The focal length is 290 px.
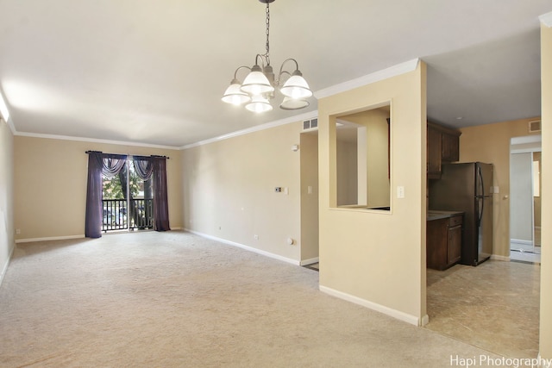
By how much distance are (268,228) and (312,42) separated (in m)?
3.75

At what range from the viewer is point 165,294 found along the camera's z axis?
11.5 feet

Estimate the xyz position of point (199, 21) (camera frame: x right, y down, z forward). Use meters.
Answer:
(-0.55, -1.18, 2.08)

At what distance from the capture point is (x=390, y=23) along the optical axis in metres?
2.12

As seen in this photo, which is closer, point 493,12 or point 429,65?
point 493,12

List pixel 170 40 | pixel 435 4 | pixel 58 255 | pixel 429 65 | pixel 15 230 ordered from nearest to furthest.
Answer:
pixel 435 4 → pixel 170 40 → pixel 429 65 → pixel 58 255 → pixel 15 230

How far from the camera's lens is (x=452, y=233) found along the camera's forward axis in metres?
4.55

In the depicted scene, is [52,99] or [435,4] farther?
[52,99]

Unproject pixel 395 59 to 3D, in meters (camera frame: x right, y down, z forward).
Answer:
(1.11, -1.17, 2.68)

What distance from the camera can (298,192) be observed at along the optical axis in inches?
193

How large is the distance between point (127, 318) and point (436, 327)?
2986 millimetres

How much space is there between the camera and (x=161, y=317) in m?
2.89

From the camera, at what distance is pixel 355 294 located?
322 centimetres

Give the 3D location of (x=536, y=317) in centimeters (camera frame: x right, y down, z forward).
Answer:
(256, 132, 283)

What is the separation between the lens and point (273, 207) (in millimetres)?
5406

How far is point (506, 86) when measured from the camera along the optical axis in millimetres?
3350

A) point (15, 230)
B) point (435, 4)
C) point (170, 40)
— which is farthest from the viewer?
point (15, 230)

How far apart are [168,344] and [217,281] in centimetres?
159

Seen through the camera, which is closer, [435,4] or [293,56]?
[435,4]

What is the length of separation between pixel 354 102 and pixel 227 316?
8.80 feet

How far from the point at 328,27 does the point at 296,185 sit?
306 centimetres

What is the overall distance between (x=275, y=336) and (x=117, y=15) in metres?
2.79

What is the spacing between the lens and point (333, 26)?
7.02 feet
